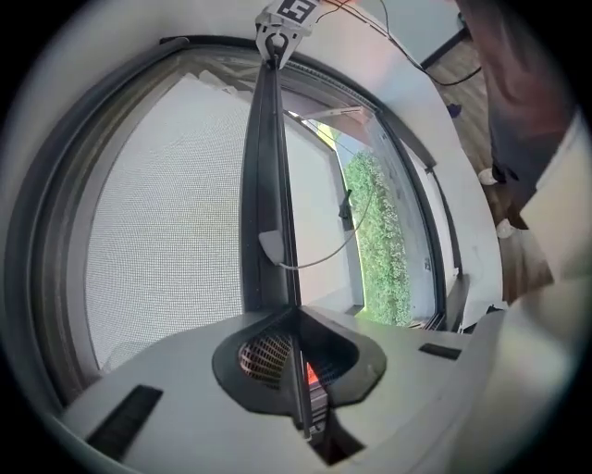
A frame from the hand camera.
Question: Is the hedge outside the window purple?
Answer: No, the hedge outside is green.

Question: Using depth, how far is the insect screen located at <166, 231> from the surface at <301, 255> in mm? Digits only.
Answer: 317

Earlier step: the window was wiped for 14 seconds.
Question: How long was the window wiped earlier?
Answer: 14 seconds

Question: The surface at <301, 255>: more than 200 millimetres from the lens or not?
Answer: Yes.

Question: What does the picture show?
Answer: A fisheye view of a gripper device in front of a dark-framed window with a mesh screen and greenery outside, with part of a person at the right.

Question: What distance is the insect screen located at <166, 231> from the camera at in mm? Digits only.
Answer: 191

